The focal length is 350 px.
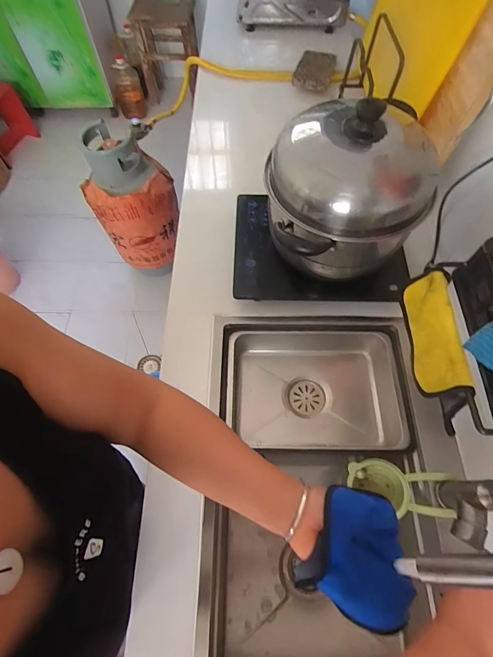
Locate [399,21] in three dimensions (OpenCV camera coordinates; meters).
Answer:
(0.390, -0.781, 0.882)

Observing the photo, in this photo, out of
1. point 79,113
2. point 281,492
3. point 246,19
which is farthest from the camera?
point 79,113

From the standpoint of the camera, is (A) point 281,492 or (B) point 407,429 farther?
(B) point 407,429

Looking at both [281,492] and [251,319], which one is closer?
[281,492]

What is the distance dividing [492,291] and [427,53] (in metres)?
0.778

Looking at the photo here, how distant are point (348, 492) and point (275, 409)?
32.4 centimetres

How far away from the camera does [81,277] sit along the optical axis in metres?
1.775

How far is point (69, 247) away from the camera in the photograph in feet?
5.924

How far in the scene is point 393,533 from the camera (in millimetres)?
418

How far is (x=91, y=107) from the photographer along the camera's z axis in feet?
6.924

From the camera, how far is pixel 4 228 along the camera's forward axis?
1.775 metres

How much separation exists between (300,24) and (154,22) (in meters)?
1.008

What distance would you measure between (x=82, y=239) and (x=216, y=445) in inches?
67.62

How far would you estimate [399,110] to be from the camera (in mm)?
595

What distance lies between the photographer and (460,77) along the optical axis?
2.190ft

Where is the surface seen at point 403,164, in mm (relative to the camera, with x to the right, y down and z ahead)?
(239, -249, 528)

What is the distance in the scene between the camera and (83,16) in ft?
5.489

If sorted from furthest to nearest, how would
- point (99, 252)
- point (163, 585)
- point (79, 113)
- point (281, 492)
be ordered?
point (79, 113), point (99, 252), point (163, 585), point (281, 492)

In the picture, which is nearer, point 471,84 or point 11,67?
point 471,84

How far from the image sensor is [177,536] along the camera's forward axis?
55.1 centimetres

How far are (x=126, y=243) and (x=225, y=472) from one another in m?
1.262

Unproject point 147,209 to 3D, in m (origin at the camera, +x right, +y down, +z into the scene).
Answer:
(-0.366, -0.441, 1.280)

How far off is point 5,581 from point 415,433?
0.630 metres
